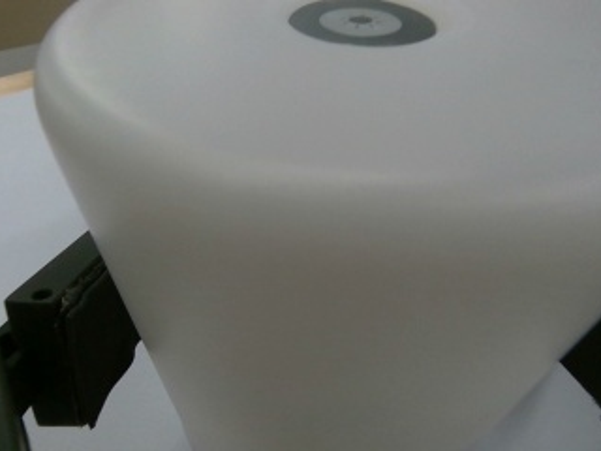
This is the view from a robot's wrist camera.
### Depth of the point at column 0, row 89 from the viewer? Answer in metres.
0.365

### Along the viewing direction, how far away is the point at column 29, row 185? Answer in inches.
9.5

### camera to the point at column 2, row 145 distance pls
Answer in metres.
0.271

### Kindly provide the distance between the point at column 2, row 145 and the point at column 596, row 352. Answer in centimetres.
33.3

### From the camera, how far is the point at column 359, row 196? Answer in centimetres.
4.2

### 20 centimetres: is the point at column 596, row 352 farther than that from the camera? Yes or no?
No

